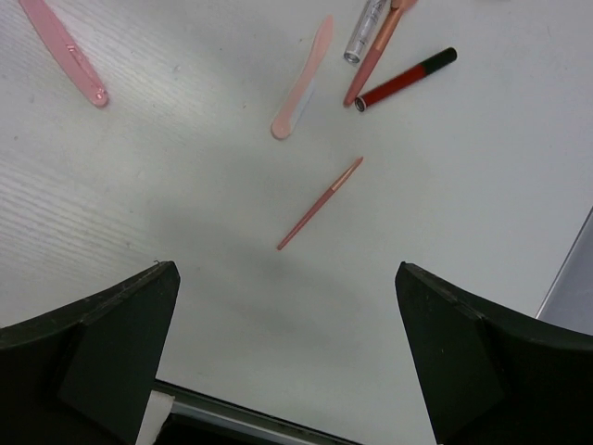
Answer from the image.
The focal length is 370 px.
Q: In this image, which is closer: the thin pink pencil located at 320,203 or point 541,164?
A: That's the thin pink pencil located at 320,203.
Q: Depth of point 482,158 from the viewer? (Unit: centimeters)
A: 35.0 cm or so.
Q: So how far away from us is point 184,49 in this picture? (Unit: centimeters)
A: The camera is 25.7 cm from point 184,49.
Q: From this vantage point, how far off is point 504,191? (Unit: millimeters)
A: Close to 364 mm.
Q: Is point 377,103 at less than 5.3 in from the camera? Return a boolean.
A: False
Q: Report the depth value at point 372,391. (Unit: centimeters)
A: It's 34.9 cm away.
